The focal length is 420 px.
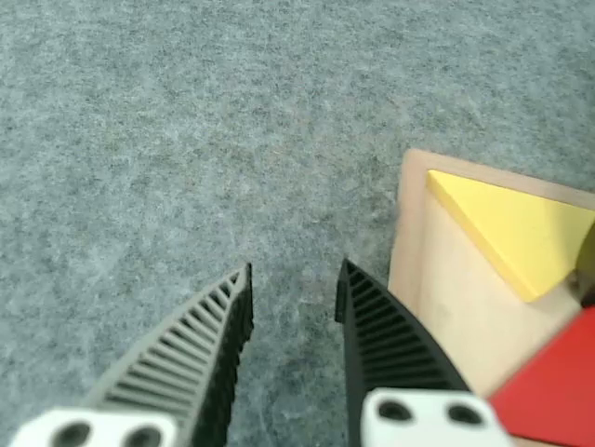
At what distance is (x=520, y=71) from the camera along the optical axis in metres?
0.238

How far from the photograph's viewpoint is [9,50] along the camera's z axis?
0.668 feet

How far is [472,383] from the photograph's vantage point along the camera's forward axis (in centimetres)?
15.0

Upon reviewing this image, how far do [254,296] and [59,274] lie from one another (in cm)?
7.4

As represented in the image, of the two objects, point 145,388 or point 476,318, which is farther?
point 476,318

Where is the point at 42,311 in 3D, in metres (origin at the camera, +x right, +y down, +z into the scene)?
(-0.092, 0.032, 0.153)

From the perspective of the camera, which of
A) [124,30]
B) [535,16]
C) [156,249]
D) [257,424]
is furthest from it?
[535,16]

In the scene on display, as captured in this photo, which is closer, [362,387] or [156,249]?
[362,387]

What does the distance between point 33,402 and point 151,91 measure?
13.9 centimetres

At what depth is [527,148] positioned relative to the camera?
0.698 ft

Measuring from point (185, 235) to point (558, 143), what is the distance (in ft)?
0.626

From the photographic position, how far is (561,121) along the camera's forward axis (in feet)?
0.733

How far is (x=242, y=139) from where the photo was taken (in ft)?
0.644

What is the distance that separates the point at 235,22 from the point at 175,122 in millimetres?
74

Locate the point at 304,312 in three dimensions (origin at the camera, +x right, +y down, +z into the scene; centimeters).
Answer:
(0.3, 3.4, 16.3)

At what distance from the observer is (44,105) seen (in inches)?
7.54

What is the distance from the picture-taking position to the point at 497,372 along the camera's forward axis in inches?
6.01

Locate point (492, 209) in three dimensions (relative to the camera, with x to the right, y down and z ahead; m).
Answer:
(0.087, -0.006, 0.187)

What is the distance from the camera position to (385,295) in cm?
11.4

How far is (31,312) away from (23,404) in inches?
1.24

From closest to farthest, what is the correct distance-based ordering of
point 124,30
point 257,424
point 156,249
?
point 257,424 → point 156,249 → point 124,30

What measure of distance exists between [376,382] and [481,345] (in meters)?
0.087
